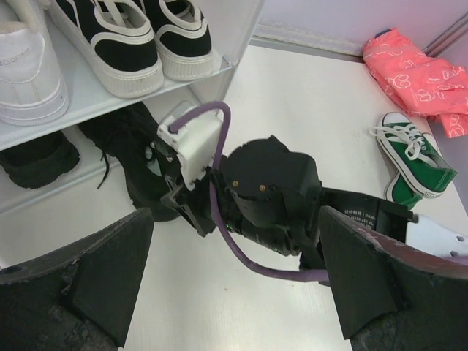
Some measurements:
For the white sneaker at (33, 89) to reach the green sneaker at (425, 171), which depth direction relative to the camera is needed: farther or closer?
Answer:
farther
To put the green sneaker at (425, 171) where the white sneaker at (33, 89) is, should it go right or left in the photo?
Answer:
left
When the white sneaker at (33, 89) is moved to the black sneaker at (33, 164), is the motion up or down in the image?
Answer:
down
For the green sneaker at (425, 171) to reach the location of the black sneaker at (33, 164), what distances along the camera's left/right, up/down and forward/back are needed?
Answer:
65.1 cm left, then 0.7 cm up, then 21.5 cm back
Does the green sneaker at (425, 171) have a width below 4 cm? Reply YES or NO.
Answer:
NO
